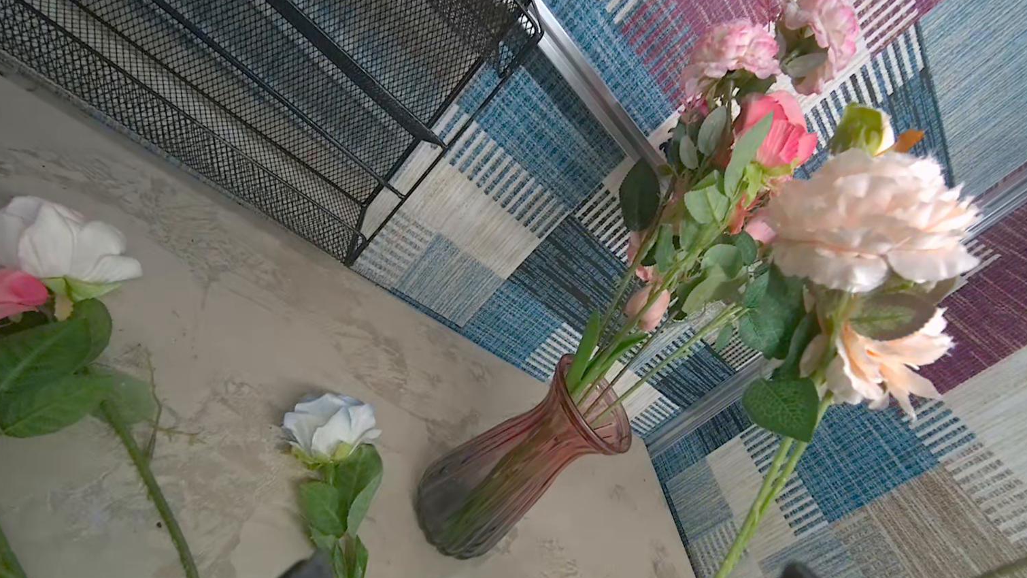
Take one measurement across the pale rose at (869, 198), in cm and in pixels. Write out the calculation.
Actual size ≈ 4.8 cm
Edges: (862, 149), (882, 283)
Size in pixels = √((882 - 862)² + (283 - 149)²) = 135 px
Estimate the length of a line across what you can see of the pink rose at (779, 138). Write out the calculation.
Actual size ≈ 6.2 cm
Edges: (755, 94), (793, 164)
Size in pixels = √((793 - 755)² + (164 - 94)²) = 80 px
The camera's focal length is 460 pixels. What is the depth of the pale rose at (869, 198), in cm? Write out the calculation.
Depth = focal length × actual size / size in pixels = 460 × 4.8 / 135 = 16.4 cm
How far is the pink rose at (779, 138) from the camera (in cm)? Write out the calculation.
Depth = focal length × actual size / size in pixels = 460 × 6.2 / 80 = 35.6 cm
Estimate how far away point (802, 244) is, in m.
0.185
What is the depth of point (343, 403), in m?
0.407
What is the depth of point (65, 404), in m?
0.278
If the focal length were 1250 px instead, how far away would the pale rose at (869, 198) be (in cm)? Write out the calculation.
Depth = focal length × actual size / size in pixels = 1250 × 4.8 / 135 = 44.4 cm
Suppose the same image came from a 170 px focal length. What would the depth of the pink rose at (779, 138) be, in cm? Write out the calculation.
Depth = focal length × actual size / size in pixels = 170 × 6.2 / 80 = 13.2 cm
